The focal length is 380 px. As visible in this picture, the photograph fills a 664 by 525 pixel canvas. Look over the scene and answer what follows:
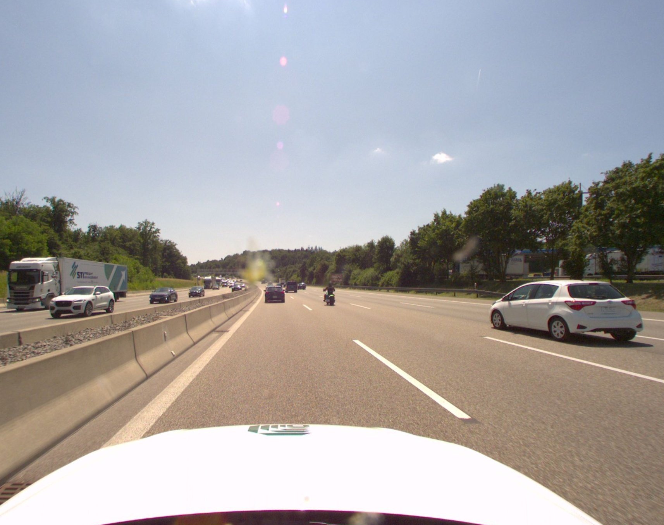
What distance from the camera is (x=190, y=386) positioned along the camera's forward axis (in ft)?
17.7

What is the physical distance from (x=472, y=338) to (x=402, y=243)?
219ft

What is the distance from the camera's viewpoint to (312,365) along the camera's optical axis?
22.8ft

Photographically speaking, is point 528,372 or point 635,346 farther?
point 635,346

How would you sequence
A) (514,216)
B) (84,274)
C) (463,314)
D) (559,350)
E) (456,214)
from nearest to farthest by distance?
(559,350) < (463,314) < (84,274) < (514,216) < (456,214)

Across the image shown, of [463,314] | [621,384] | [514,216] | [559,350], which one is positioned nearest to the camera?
[621,384]

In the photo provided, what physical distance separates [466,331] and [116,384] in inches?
387

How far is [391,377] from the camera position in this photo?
6121mm

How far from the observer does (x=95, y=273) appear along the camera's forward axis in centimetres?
3194

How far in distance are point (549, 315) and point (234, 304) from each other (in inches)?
553

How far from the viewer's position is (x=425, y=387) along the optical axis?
5.55 meters

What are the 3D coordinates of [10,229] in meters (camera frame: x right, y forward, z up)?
(-47.64, 49.10, 4.85)

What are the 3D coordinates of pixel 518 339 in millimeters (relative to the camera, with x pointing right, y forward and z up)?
(4537, 10214, -1943)

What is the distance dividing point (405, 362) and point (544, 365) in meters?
2.31

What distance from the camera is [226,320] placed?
15.2 m

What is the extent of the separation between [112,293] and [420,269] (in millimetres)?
51170

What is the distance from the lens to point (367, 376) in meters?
6.07

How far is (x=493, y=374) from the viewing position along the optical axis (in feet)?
21.1

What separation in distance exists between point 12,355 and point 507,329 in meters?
12.3

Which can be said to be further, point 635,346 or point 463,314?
point 463,314

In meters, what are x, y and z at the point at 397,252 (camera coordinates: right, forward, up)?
(12.03, 76.69, 1.71)

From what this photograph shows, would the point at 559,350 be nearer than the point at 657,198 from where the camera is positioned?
Yes

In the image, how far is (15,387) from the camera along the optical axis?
2914 mm
